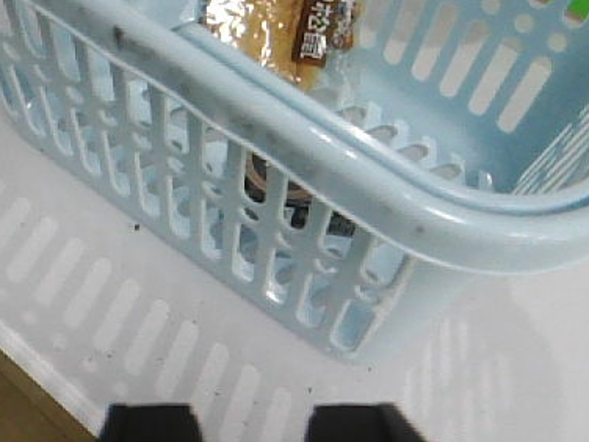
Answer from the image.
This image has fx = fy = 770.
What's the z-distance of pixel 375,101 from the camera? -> 475 mm
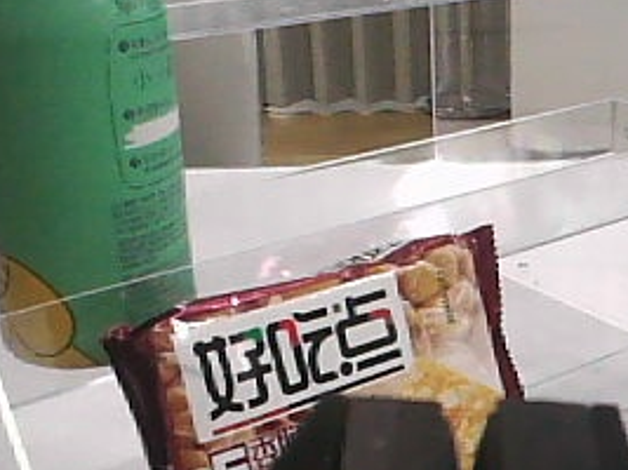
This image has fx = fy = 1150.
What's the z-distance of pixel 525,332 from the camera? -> 627 mm
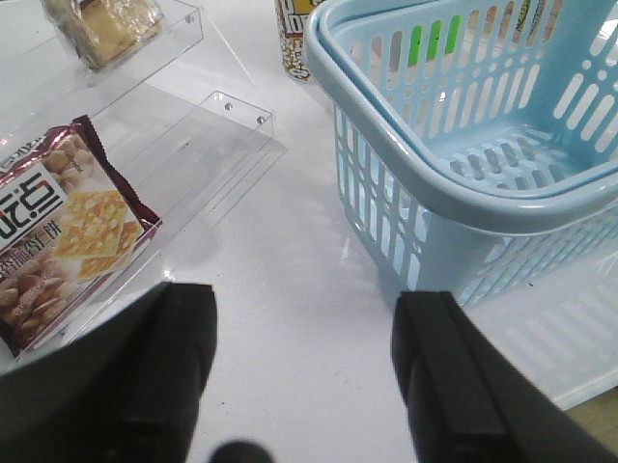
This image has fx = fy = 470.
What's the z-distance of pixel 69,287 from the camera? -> 368 mm
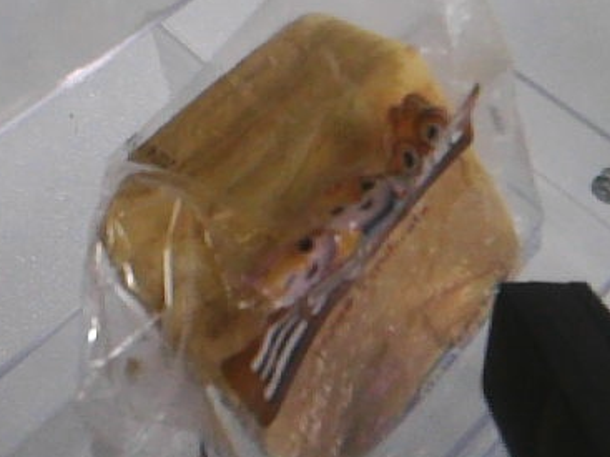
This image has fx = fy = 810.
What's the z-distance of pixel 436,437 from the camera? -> 301 mm
